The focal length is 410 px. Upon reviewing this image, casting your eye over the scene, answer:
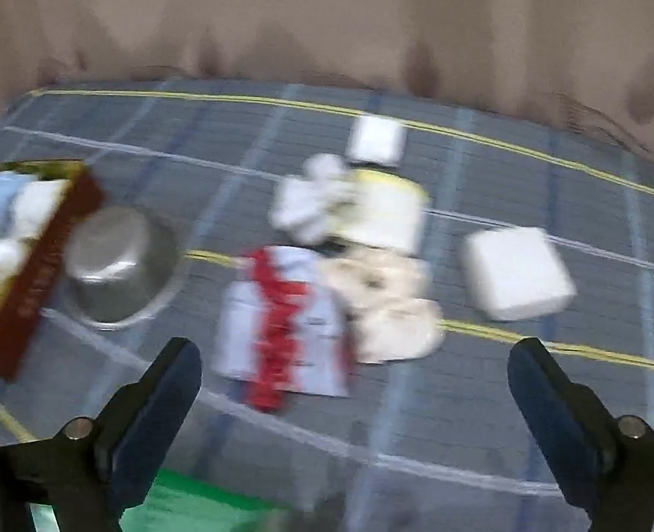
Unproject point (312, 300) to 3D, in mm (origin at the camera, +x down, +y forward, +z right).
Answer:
(24, 286, -10)

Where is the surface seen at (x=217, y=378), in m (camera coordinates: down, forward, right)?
(0.081, 0.279, -0.078)

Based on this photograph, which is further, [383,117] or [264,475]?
[383,117]

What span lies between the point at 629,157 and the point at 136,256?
0.531 m

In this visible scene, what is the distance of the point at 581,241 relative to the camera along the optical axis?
32.7 centimetres

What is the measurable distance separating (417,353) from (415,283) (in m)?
0.050

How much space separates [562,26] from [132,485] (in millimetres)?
464

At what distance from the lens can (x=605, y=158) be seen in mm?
377

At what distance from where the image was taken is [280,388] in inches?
10.20

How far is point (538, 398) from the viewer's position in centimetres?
8.7

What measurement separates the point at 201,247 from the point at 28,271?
0.171 m

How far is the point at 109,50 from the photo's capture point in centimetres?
51.2

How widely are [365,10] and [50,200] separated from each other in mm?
383

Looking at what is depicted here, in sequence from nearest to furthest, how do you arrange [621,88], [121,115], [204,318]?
[204,318] < [621,88] < [121,115]

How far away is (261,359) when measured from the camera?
26.1 centimetres

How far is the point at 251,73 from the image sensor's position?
18.93 inches

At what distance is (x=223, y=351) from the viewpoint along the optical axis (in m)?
0.273

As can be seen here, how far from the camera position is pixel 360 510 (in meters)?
0.221

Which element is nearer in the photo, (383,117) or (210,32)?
(383,117)

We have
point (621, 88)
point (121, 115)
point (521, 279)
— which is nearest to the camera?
point (521, 279)

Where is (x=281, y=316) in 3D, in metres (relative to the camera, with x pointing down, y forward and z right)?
(0.035, 0.282, -0.032)

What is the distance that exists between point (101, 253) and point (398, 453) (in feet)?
0.890

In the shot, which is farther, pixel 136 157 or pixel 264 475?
pixel 136 157
